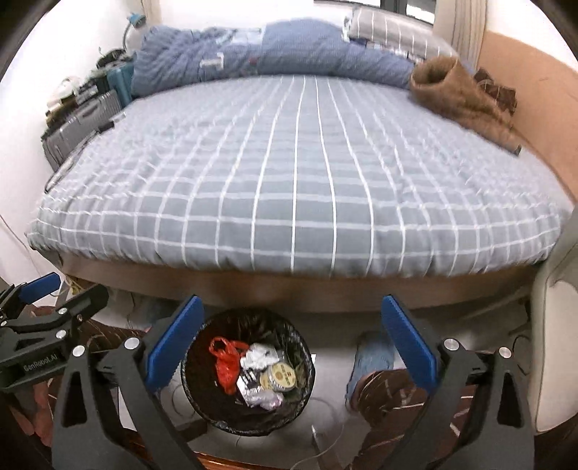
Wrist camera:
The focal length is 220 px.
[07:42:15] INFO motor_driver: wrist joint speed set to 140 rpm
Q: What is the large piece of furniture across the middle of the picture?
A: A bed
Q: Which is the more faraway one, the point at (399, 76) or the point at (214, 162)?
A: the point at (399, 76)
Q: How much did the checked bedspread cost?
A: The photo can't show what the bedspread cost.
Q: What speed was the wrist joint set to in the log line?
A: 140 rpm
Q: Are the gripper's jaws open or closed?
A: Open
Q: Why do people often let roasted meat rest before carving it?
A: Resting helps the meat hold on to its juices when it is cut.
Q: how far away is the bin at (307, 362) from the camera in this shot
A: around 387 mm
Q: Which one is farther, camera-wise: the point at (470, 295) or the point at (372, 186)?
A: the point at (470, 295)
